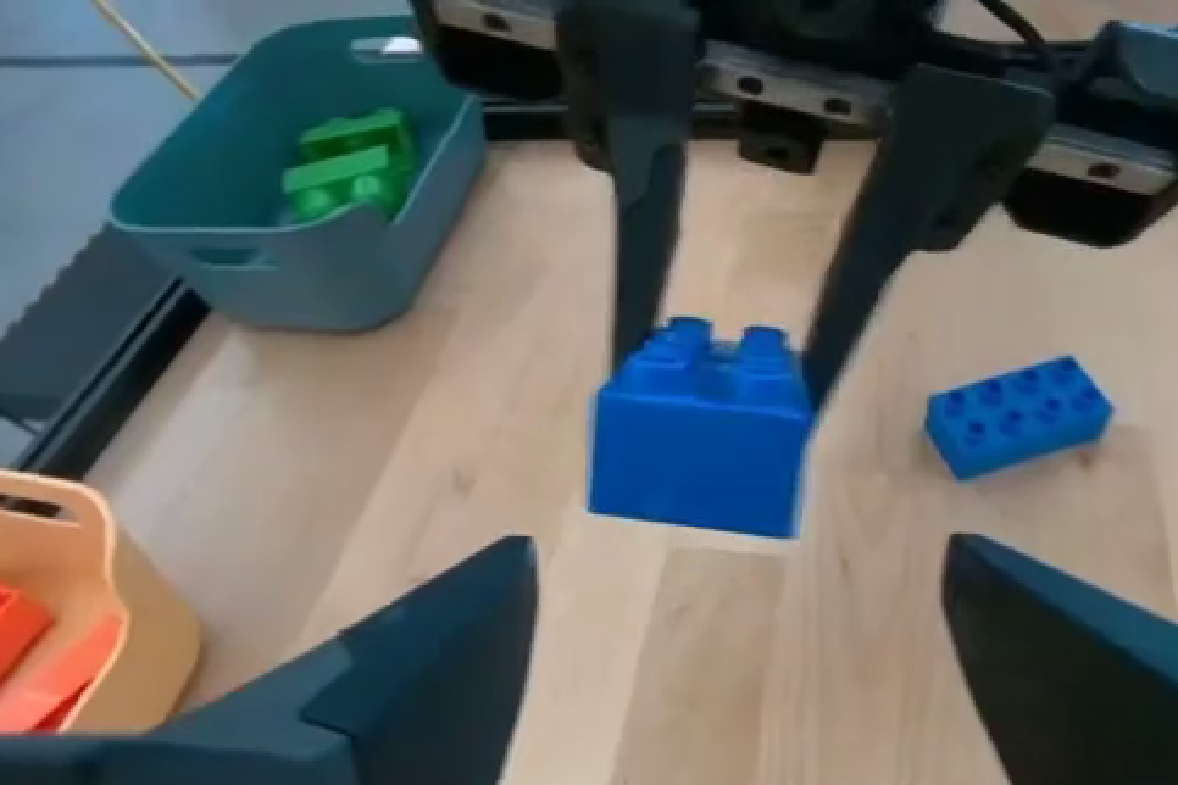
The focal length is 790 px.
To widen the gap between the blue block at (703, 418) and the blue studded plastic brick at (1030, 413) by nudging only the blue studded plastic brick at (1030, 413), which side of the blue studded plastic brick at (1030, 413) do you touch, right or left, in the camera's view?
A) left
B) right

A)

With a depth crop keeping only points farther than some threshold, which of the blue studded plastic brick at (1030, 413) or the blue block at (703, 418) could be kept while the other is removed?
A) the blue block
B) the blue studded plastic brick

B)

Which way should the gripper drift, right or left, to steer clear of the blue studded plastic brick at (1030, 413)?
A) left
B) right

A)

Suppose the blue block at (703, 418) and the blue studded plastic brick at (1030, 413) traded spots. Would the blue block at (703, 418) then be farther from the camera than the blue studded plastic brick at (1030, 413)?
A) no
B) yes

B)

